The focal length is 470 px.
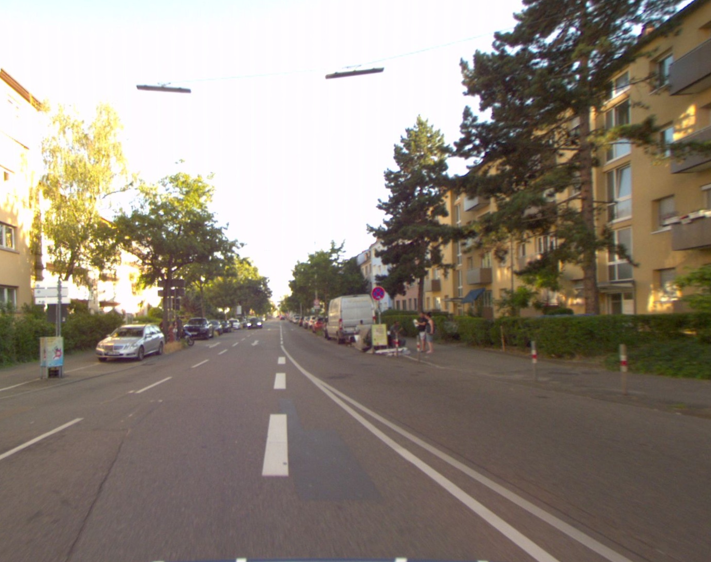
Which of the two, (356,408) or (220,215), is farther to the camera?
(220,215)

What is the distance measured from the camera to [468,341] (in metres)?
21.0

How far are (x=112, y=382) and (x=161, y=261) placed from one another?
1536 centimetres

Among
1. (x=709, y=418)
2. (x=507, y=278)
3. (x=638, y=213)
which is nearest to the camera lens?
(x=709, y=418)

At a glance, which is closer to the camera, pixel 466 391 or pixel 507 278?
pixel 466 391

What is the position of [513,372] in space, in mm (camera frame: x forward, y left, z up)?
(14103, -4048, -2547)

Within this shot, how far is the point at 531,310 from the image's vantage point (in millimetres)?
29599

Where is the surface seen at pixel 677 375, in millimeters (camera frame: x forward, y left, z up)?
(12083, -6657, -2142)

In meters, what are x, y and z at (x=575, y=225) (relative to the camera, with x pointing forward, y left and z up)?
(16.22, -6.15, 1.54)

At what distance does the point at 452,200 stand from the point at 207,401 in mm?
38076

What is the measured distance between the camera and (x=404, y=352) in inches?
767

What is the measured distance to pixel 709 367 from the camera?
11.8 metres

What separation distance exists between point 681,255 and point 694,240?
185 cm

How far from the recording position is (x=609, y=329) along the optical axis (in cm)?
1452

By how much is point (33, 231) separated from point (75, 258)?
2.79m

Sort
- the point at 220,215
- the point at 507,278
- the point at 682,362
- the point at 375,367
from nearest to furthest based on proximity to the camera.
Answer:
the point at 682,362
the point at 375,367
the point at 220,215
the point at 507,278

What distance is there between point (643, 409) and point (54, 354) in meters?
13.7

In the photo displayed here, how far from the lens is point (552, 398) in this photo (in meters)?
10.3

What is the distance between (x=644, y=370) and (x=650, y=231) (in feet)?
38.4

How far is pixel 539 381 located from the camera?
40.0 ft

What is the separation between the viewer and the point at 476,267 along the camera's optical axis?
1545 inches

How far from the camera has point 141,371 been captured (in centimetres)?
1543

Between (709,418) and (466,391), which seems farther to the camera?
(466,391)
